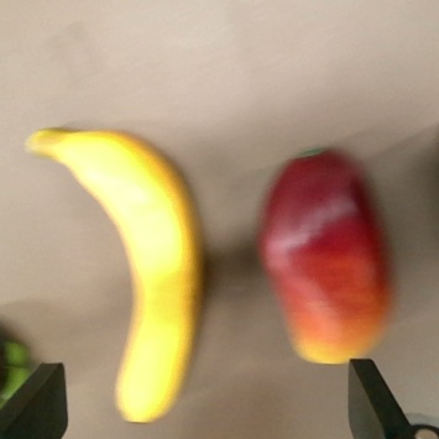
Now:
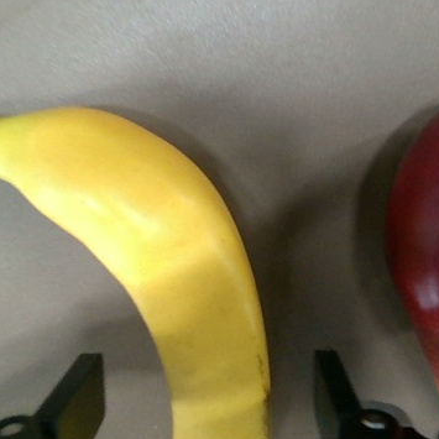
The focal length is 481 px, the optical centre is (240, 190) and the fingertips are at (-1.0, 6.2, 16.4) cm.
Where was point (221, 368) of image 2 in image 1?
[167, 275]
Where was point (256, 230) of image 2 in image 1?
[204, 210]
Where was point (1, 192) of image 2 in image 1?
[62, 171]
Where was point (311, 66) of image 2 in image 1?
[240, 122]
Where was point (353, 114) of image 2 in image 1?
[259, 152]
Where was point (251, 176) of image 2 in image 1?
[204, 179]
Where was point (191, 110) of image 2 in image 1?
[174, 138]
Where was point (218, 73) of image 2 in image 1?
[191, 120]
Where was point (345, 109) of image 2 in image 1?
[255, 149]
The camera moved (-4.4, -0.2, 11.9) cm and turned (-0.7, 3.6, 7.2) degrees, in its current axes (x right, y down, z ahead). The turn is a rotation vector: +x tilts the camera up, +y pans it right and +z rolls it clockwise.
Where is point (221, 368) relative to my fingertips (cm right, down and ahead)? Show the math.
Same point in image 1: (167, 275)
Lens distortion: small
Corrected for the turn = (167, 275) rotated by (0.7, -3.6, -7.2) degrees = (147, 280)
Shift in y = 280 − 368 = -88 px
Pixels from centre = 280 − 190 = 90 px
Depth = (focal length × move down − pixels from centre × move ahead) / shift = (481 × (-0.2) − 90 × 11.9) / (-88) = (-96.2 − 1071) / (-88) = -1167.2 / (-88) = 13.3 cm
Right of the camera = (x − centre x) × depth / focal length = (221 − 240) × 13.3 / 481 = -0.5 cm
Down from the camera = (y − centre y) × depth / focal length = (368 − 190) × 13.3 / 481 = 4.9 cm
Offset = (right, down, depth) − fingertips = (-0.5, 4.9, 13.3) − (-1.0, 6.2, 16.4) = (0.5, -1.3, -3.1) cm
Between the fingers? maybe
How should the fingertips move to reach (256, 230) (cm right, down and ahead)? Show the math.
Same point in image 1: (204, 210)
Lens distortion: small
Corrected for the turn = (204, 210) rotated by (0.7, -3.6, -7.2) degrees = (176, 211)
Shift in x = 176 − 256 = -80 px
Pixels from centre = 176 − 240 = -64 px
Depth = (focal length × move right − pixels from centre × move ahead) / shift = (481 × (-4.4) − (-64) × 11.9) / (-80) = (-2116.4 − (-761.6)) / (-80) = -1354.8 / (-80) = 16.9 cm
Right of the camera = (x − centre x) × depth / focal length = (256 − 240) × 16.9 / 481 = 0.6 cm
Down from the camera = (y − centre y) × depth / focal length = (230 − 190) × 16.9 / 481 = 1.4 cm
Offset = (right, down, depth) − fingertips = (0.6, 1.4, 16.9) − (-1.0, 6.2, 16.4) = (1.6, -4.8, 0.5) cm
Between the fingers? no
